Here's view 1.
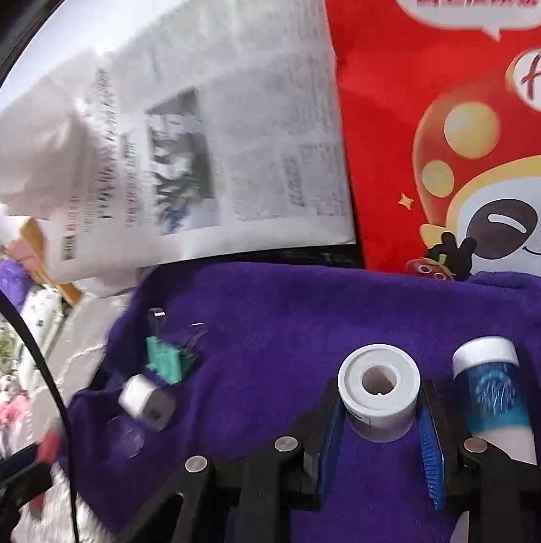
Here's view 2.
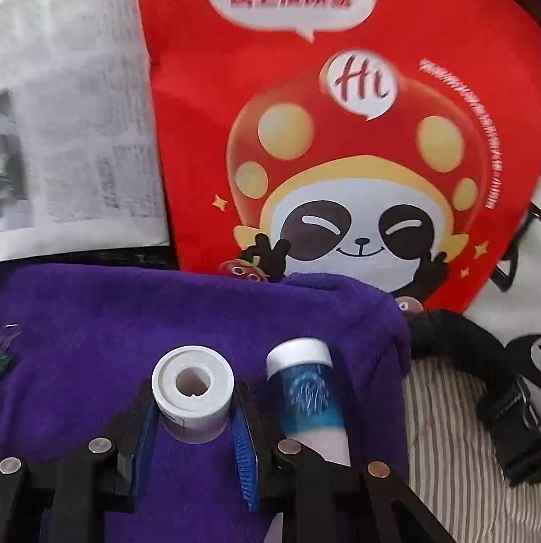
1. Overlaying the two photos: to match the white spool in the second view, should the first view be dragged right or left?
Left
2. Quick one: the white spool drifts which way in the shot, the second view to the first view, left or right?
Right
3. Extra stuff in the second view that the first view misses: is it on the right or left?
Right
